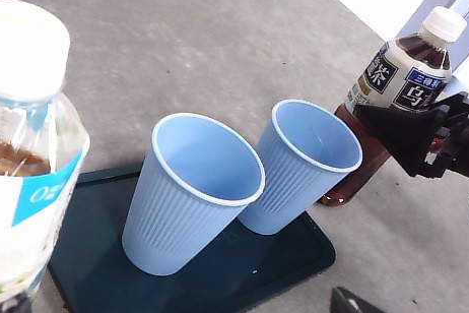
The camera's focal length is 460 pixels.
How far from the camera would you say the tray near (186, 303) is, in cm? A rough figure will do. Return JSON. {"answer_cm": 36}
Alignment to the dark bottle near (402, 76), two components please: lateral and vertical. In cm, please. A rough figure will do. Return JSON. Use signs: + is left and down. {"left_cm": -18, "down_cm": -3}
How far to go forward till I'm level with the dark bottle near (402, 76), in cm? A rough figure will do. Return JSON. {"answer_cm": 29}
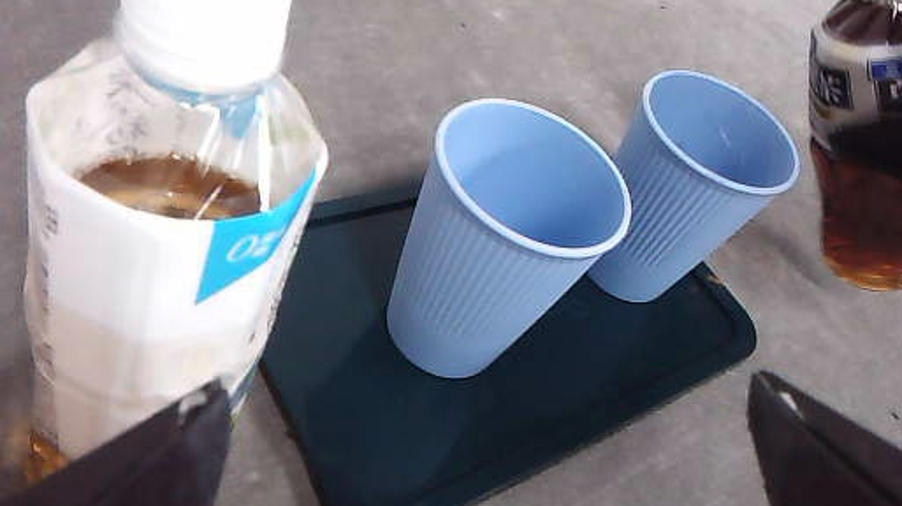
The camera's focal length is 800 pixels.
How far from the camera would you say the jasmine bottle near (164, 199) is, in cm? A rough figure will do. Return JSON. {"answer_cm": 16}
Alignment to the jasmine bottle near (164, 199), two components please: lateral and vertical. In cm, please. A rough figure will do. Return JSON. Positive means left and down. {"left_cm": 7, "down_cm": -2}
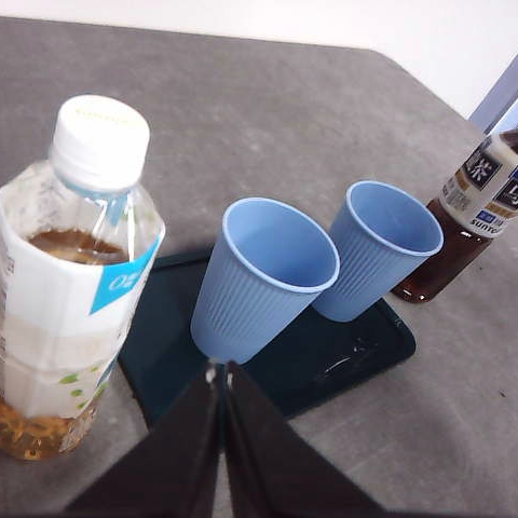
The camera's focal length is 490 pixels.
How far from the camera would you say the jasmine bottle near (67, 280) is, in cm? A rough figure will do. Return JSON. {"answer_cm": 17}
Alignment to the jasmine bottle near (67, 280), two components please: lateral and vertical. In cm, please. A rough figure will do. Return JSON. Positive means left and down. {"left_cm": 6, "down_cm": 0}
